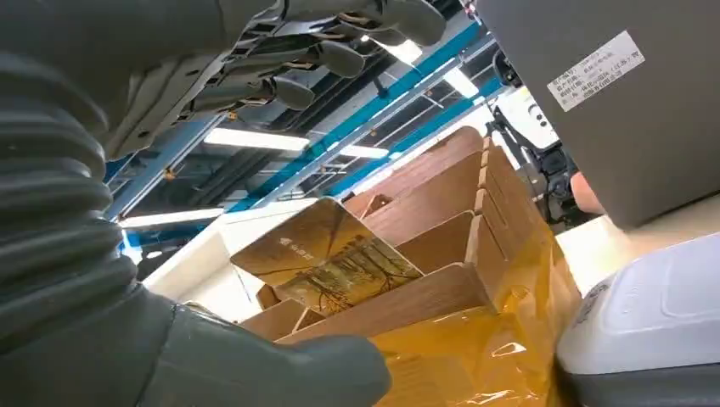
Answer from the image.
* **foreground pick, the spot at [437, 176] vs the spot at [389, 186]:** spot at [437, 176]
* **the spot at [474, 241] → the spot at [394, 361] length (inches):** 2.2
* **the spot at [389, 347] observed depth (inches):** 5.6
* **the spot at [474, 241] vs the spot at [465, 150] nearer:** spot at [474, 241]
